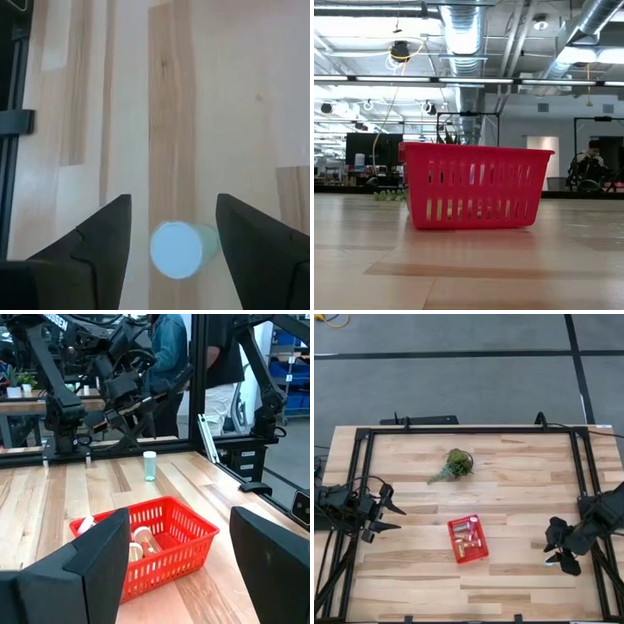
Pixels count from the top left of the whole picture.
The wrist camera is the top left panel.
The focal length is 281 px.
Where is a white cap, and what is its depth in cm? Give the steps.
Location: (178, 250)
Opposite edges: (180, 279), (188, 222)
Span in the image = sqrt((188 - 180)**2 + (279 - 222)**2) = 58 px
Physical span ~ 3.0 cm
Depth = focal length * physical span / span in the image = 281 * 3.0 / 58 = 14.5 cm
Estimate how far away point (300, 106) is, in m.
0.193
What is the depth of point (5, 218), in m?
0.276
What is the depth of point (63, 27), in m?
0.293
